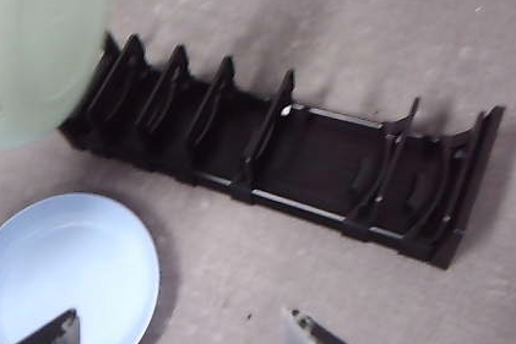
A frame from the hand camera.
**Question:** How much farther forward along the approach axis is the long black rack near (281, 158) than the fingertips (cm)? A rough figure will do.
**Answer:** around 41 cm

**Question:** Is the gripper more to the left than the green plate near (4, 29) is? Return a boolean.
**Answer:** false

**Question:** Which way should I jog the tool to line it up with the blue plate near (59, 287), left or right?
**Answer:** left

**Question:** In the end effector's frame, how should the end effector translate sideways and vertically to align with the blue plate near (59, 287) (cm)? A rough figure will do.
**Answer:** left by 13 cm / down by 19 cm

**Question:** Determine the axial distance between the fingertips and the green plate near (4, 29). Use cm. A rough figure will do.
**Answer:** around 27 cm

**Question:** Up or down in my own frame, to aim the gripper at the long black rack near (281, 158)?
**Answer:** down

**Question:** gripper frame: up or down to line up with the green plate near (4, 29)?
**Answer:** up

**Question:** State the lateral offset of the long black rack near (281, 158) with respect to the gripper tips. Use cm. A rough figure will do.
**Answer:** right by 9 cm

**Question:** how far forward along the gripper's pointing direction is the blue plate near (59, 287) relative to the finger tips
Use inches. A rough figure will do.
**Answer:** around 15 in

